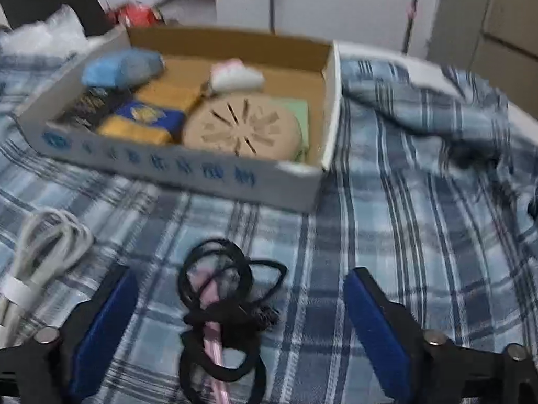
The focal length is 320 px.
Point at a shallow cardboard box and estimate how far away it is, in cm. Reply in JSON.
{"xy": [298, 67], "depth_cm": 31.1}
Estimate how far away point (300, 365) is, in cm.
13.2
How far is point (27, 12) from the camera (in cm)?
75.9
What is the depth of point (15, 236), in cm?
18.2
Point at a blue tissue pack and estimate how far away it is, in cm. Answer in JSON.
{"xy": [132, 67], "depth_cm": 27.2}
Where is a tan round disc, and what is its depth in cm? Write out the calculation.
Pixel: (254, 126)
Edges: (191, 115), (300, 133)
Size in pixels = √((300 − 191)² + (133 − 115)²) = 110 px
Actual size ≈ 7.9 cm
Depth = focal length × actual size / size in pixels = 320 × 7.9 / 110 = 23.0 cm
